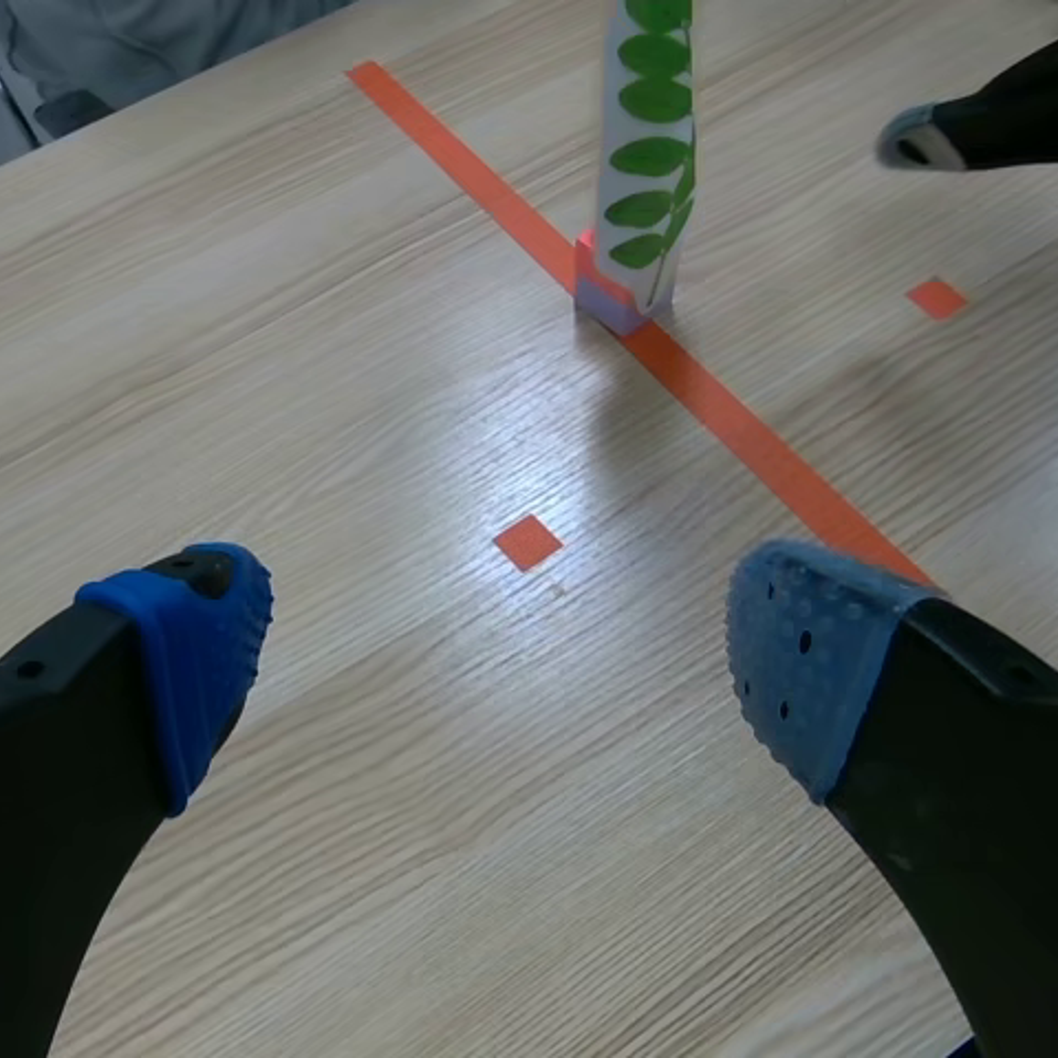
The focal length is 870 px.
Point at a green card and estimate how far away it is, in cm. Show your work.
Position in the image: (644, 133)
Edges: (604, 152), (694, 158)
Size in the image = √((694 − 604)² + (158 − 152)²) = 90 px
True size ≈ 3.4 cm
Distance = focal length × true size / size in the image = 870 × 3.4 / 90 = 32.9 cm
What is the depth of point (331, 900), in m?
0.286
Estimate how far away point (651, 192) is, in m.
0.324
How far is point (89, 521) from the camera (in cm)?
37.4
